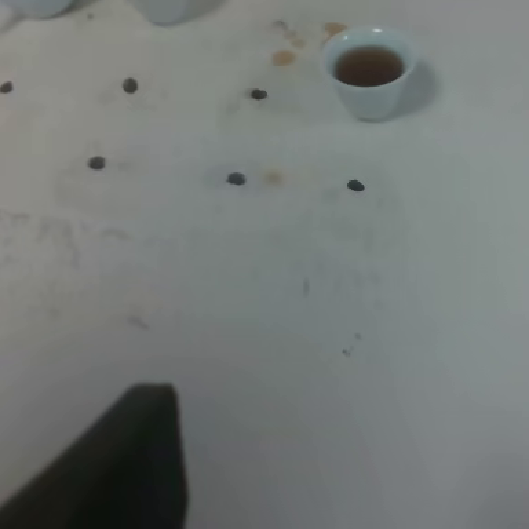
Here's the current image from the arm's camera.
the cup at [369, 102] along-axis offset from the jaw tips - 38.8 cm
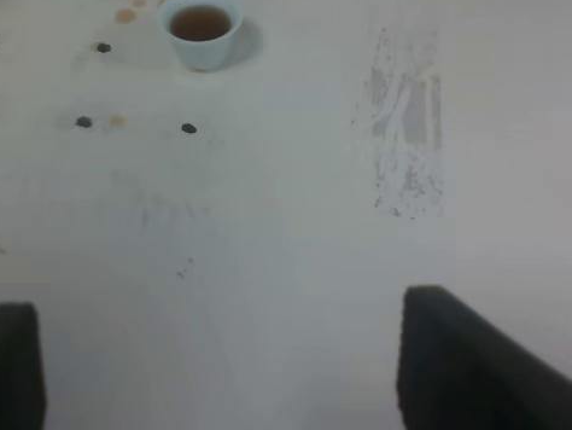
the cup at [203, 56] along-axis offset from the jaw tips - 38.9 cm
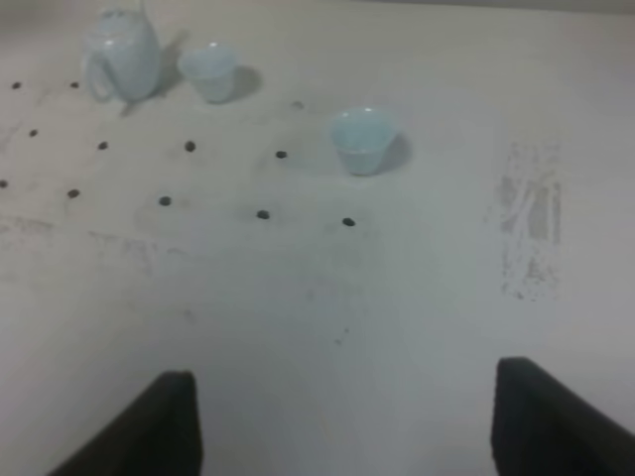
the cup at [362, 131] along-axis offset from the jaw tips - 41.8 cm
